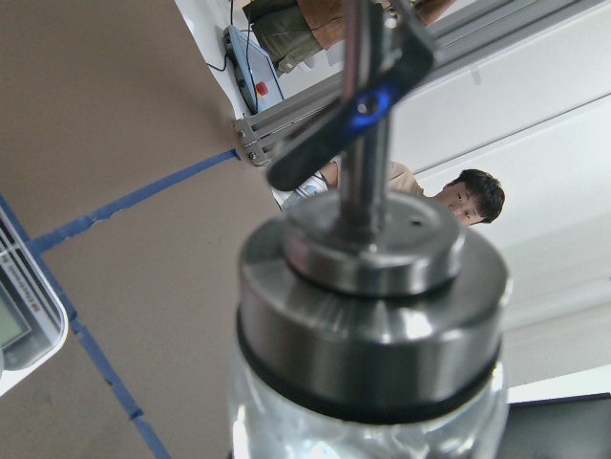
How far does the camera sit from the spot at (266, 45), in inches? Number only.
60.9
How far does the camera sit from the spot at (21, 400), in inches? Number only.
9.2
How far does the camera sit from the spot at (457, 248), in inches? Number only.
6.4
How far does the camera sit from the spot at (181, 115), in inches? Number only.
19.5
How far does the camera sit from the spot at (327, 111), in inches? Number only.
6.2
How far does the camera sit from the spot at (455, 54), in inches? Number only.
20.3
